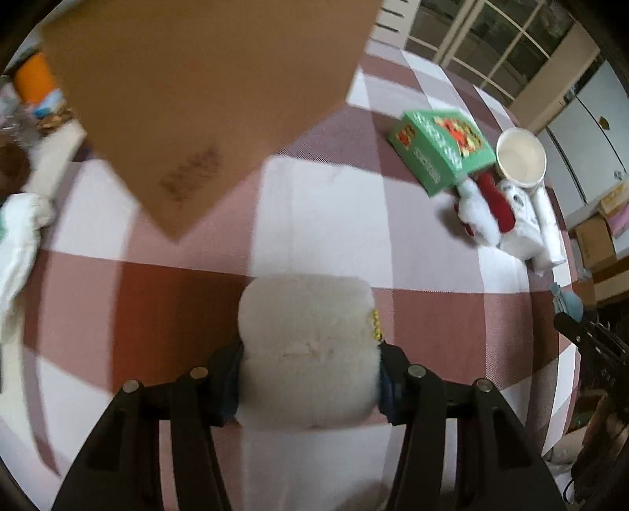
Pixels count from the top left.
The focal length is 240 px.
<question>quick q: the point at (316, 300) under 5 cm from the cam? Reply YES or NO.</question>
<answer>NO</answer>
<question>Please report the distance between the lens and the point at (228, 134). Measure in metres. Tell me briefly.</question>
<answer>From the lens, the point at (228, 134) is about 0.122 m away.</answer>
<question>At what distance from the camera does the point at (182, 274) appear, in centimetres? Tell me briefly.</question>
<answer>The z-distance from the camera to the point at (182, 274) is 15.9 cm.</answer>
